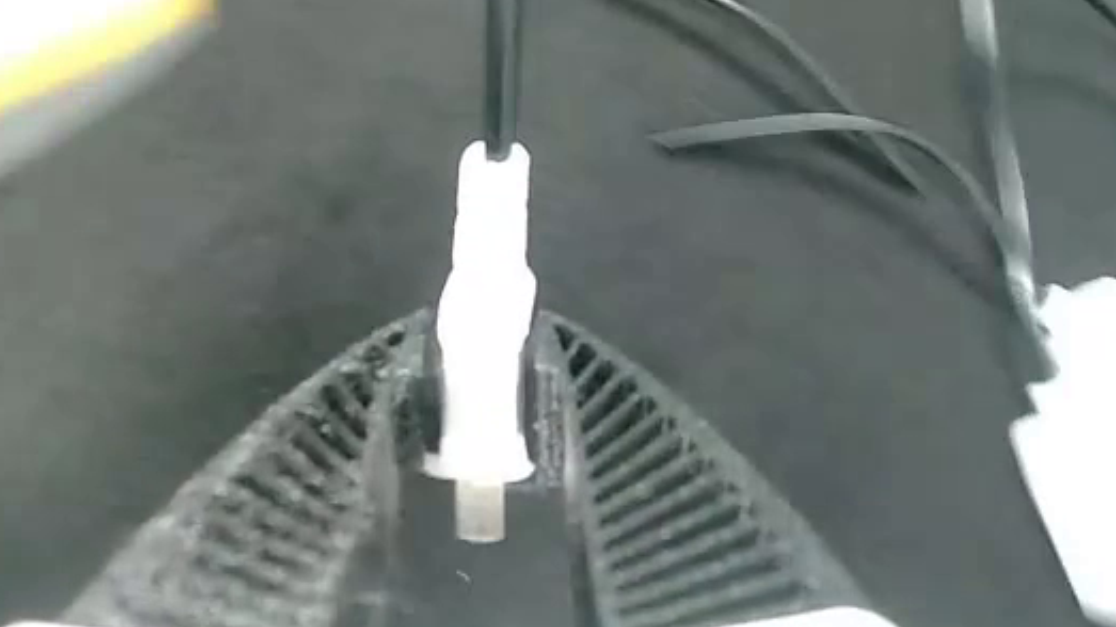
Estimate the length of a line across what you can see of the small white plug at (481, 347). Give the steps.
Real size ≈ 5.3 cm
Edges: (479, 540), (484, 144)
Size in pixels = √((484 − 479)² + (540 − 144)²) = 396 px
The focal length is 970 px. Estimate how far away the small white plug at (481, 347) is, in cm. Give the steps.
Distance = focal length × real size ÷ size in pixels = 970 × 5.3 ÷ 396 = 13.0 cm
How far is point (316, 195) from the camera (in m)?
0.26
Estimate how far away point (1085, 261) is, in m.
0.28
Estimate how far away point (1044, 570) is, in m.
0.25
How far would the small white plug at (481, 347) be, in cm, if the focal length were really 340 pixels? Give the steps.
Distance = focal length × real size ÷ size in pixels = 340 × 5.3 ÷ 396 = 4.6 cm
